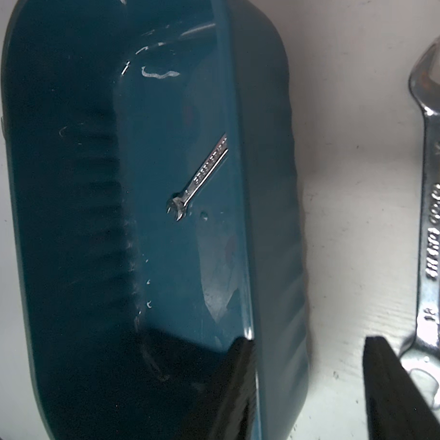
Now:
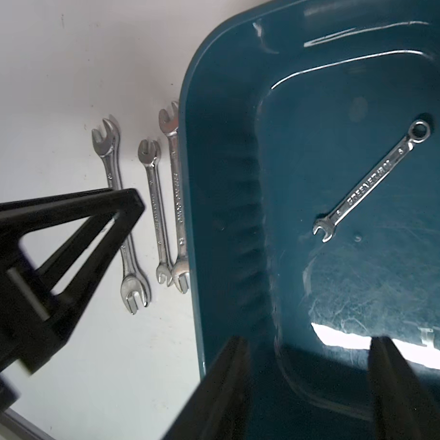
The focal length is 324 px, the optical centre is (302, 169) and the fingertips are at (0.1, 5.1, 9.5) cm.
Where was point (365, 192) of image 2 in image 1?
[208, 170]
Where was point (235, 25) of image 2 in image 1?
out of view
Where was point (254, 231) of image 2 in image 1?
[114, 210]
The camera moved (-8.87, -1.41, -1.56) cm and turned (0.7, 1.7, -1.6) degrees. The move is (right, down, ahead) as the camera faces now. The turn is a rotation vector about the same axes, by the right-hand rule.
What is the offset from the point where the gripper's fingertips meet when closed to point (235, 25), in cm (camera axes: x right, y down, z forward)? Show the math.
Same point in image 1: out of view, so can't triangulate
Depth by eye ~ 16.7 cm
Right of the camera ~ -3.5 cm
Down from the camera ~ -6.9 cm
From the fingertips = (right, down, depth) - fingertips = (-3.5, -6.9, 16.7) - (0.1, 5.1, 9.5) = (-3.6, -12.0, 7.2) cm
Between the fingers? no
